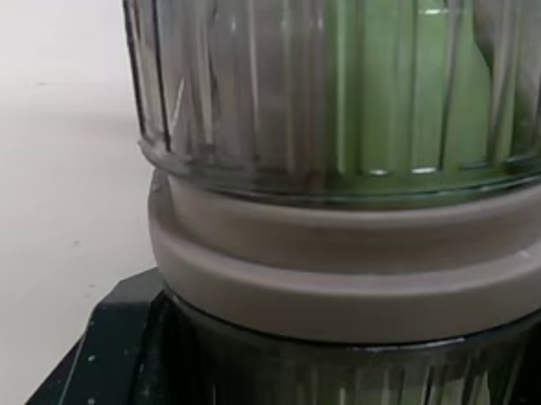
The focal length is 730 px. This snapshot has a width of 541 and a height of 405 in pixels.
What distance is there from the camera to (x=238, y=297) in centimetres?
6.6

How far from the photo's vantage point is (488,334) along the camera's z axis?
0.066 meters

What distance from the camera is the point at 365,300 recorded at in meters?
0.062

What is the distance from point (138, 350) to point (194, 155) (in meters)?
0.020

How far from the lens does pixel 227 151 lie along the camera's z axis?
64 mm

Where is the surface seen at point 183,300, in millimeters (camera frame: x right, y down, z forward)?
(-9, 10, 72)

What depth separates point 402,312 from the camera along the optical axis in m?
0.063

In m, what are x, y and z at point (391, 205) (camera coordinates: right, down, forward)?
(0.010, 0.000, 0.061)

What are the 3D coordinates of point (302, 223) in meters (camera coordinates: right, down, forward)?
(0.003, 0.002, 0.063)

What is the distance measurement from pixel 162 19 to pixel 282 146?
1.7 cm

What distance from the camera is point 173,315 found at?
0.076 meters

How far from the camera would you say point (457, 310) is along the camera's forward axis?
6.3 centimetres

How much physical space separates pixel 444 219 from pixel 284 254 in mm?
14

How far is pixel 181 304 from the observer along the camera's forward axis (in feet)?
0.239

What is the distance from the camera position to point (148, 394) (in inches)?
2.58
